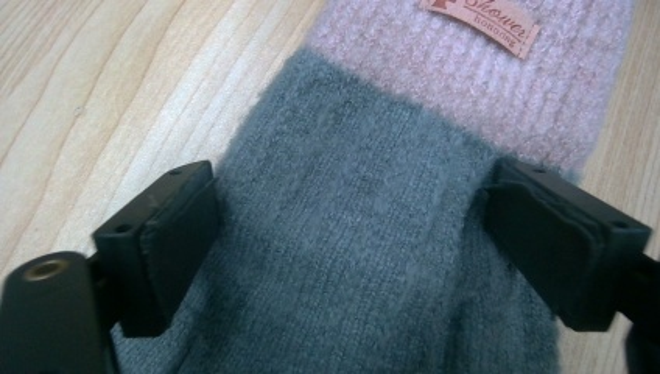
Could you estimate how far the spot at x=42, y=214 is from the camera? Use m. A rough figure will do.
0.11 metres
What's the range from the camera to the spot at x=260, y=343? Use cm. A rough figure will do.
8 centimetres
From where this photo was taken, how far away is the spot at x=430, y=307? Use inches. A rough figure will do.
3 inches
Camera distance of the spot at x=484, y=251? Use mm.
88 millimetres
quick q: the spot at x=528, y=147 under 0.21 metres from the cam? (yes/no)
yes
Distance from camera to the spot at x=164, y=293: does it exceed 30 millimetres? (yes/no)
yes
